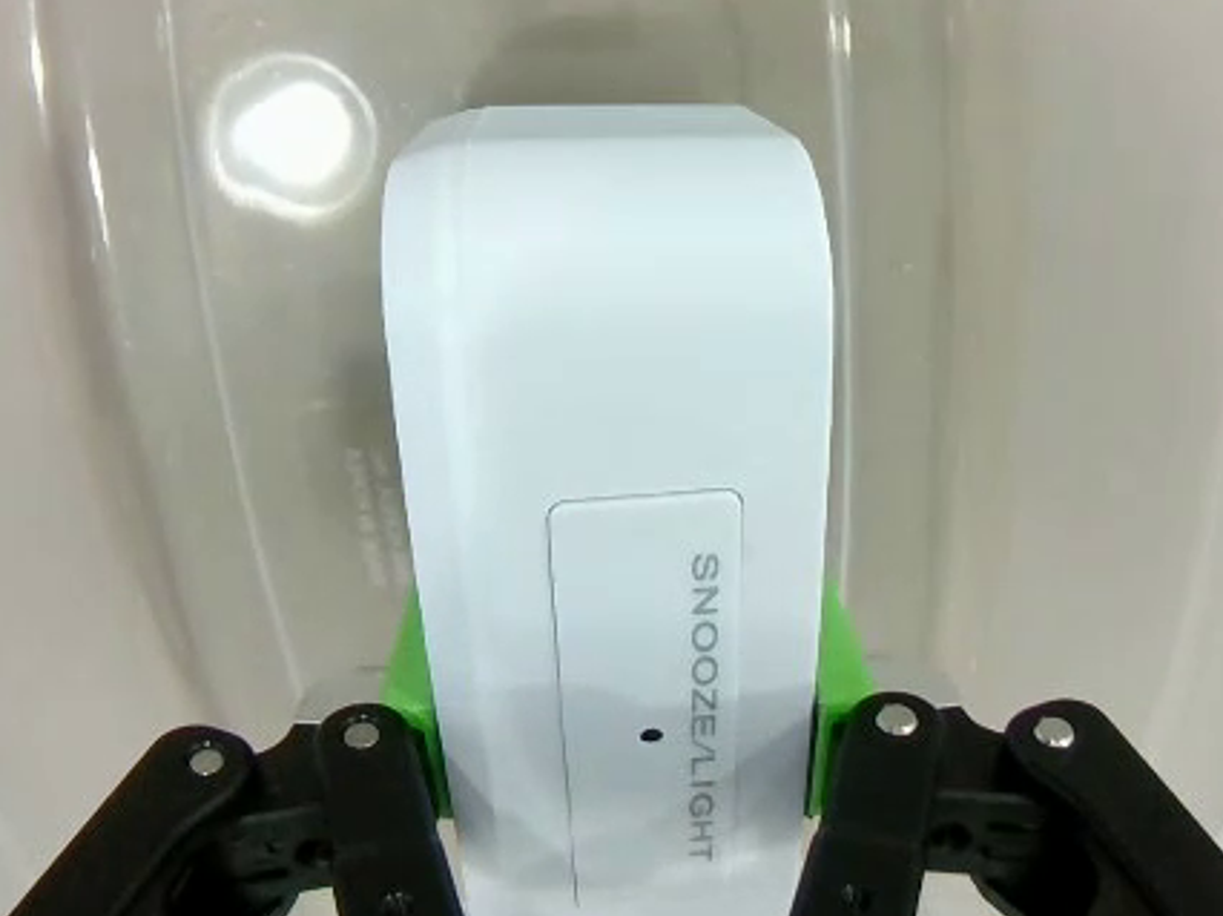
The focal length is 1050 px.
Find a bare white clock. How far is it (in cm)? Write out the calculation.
Pixel: (610, 518)
Edges: (412, 529), (822, 521)
Span in pixels = sqrt((822 - 412)**2 + (529 - 521)**2) = 410 px
Physical span ~ 4.6 cm
Distance from the camera = focal length * physical span / span in pixels = 1050 * 4.6 / 410 = 11.8 cm
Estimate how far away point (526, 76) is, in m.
0.173
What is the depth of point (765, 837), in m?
0.127
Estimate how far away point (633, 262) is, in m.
0.107
